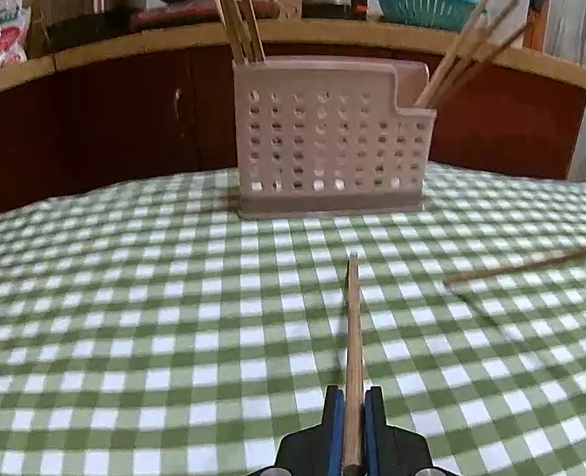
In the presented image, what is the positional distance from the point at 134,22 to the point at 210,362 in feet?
2.856

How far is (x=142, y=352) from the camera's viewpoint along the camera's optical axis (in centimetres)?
23.7

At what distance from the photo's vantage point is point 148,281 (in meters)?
0.303

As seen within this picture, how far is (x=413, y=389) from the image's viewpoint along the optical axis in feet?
0.674

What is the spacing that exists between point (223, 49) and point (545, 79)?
0.573 m

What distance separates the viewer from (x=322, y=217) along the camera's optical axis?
1.262ft

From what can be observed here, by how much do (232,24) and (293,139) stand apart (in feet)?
0.375

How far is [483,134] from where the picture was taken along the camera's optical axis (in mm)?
669

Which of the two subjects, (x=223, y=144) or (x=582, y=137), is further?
(x=582, y=137)

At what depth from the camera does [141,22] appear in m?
0.787

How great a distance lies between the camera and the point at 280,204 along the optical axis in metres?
0.379

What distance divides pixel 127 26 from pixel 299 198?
2.804ft

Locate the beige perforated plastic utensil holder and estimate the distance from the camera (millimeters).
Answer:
[332,151], 355 millimeters

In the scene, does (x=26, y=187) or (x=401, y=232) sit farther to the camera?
(x=26, y=187)

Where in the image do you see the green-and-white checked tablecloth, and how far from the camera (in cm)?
[90, 336], 24.8 cm

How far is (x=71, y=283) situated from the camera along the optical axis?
0.996 feet

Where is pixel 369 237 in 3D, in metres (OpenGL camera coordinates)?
(0.067, 0.001, -0.356)

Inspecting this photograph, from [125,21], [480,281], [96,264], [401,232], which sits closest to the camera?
[480,281]

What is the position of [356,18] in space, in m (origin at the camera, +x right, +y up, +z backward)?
(0.120, 0.487, -0.799)
